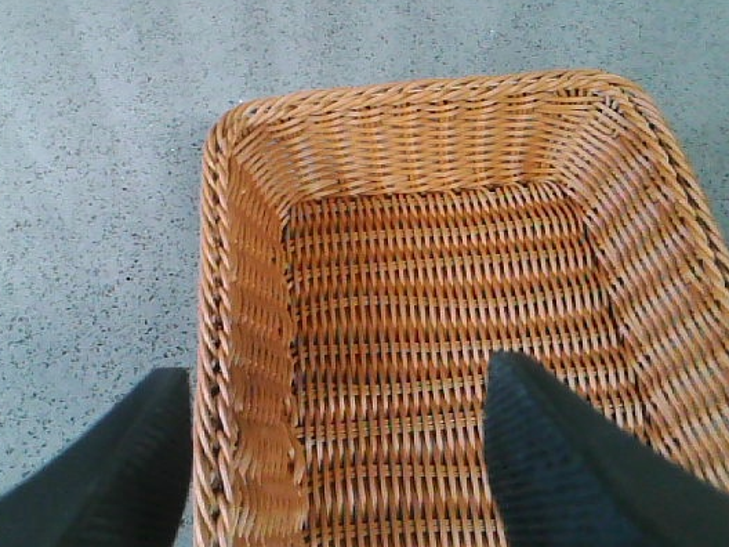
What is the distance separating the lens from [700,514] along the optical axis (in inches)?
2.86

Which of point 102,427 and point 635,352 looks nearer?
point 102,427

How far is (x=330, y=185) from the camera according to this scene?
1.322 feet

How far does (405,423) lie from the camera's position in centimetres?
33.8

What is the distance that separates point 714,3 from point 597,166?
23.2 cm

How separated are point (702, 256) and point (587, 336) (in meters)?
0.070

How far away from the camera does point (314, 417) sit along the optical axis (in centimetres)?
33.9

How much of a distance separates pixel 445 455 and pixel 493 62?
0.931 feet

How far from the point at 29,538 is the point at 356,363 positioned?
284 mm

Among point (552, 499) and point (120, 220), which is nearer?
point (552, 499)

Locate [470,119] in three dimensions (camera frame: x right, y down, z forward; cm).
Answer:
(6.0, -8.8, 38.3)

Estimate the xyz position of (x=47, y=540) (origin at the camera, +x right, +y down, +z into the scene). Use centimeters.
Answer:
(-3.2, 2.7, 7.0)

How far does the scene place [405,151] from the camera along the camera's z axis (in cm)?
39.1

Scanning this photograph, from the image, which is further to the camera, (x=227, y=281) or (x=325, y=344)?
(x=325, y=344)

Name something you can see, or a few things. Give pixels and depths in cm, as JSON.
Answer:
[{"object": "brown wicker basket", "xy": [424, 98], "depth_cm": 37.0}]

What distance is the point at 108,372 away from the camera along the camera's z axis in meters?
0.360

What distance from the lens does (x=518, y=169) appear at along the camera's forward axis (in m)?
0.405

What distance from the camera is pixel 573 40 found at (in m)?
0.493
